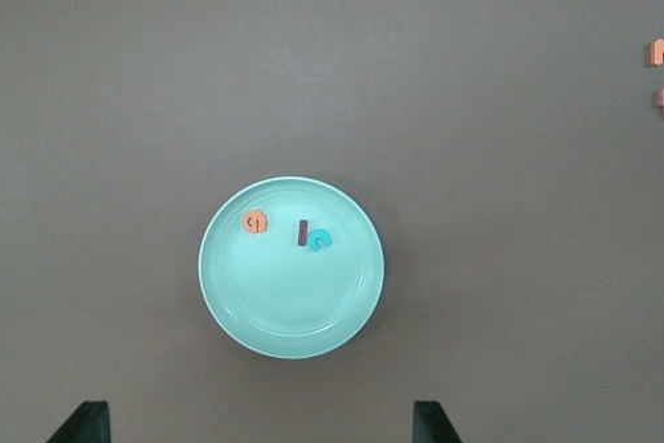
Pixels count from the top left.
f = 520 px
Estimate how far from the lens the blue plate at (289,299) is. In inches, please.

22.3 in.

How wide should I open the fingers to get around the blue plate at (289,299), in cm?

19.5 cm.

